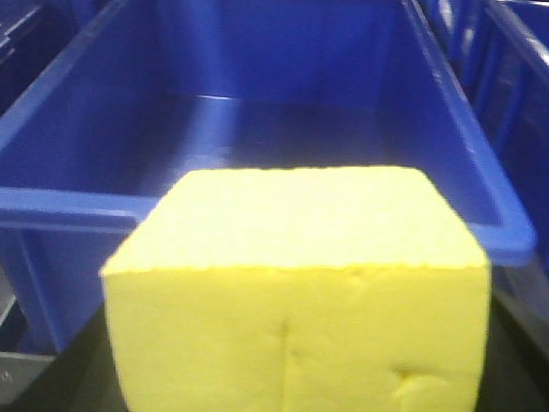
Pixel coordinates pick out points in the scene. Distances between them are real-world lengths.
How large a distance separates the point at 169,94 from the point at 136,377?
0.700 meters

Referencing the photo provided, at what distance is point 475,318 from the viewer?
0.254 feet

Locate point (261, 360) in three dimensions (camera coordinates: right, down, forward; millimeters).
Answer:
(-2, 22, 79)

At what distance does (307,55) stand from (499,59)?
246mm

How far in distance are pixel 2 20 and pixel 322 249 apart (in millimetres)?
536

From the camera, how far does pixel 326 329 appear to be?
0.077 m

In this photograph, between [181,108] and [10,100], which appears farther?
[181,108]

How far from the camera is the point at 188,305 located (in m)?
0.075

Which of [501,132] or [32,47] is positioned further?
[501,132]

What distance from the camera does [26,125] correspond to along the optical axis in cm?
37.2

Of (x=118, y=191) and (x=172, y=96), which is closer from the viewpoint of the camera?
(x=118, y=191)

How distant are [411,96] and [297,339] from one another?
0.531 meters

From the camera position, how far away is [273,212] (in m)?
0.087

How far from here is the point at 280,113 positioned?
730 millimetres

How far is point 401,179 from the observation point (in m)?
0.100

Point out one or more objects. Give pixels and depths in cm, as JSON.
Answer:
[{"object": "empty blue bin", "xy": [248, 97], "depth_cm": 74.9}, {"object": "yellow foam block", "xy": [297, 306], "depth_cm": 7.5}]

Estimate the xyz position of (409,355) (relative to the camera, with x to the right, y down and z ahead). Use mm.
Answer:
(20, 22, 80)

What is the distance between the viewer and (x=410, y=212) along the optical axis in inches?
3.41
